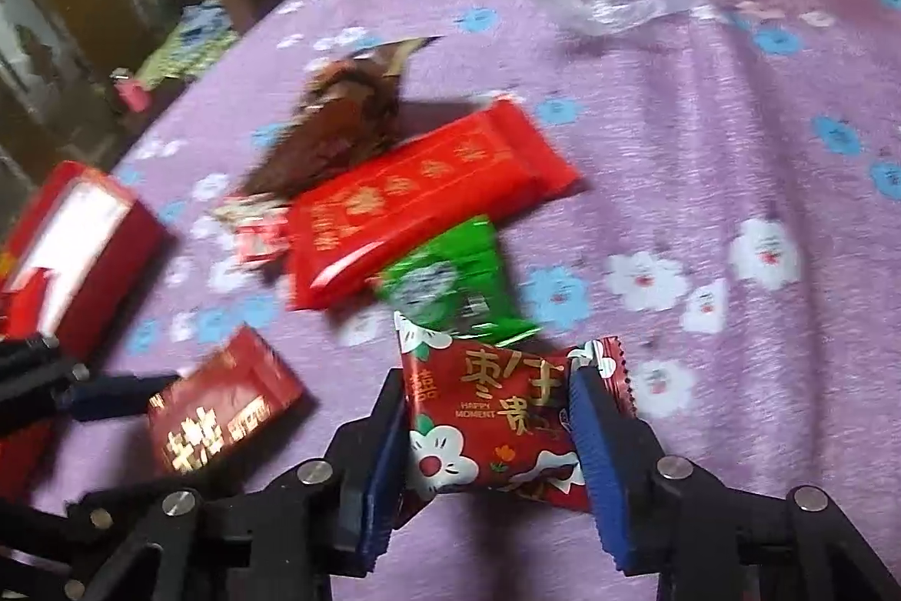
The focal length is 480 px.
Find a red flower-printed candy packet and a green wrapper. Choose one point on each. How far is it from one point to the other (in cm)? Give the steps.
Red flower-printed candy packet: pixel (502, 422), depth ≈ 10.2 cm
Green wrapper: pixel (452, 276), depth ≈ 14.7 cm
Difference across the image ≈ 3.4 cm
Depth difference = 14.7 − 10.2 = 4.5 cm
Straight-line distance = √(difference across the image² + depth difference²) = √(3.4² + 4.5²) = 5.6 cm
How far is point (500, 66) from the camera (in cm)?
22.7
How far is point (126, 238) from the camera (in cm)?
19.7
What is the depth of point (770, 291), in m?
0.12
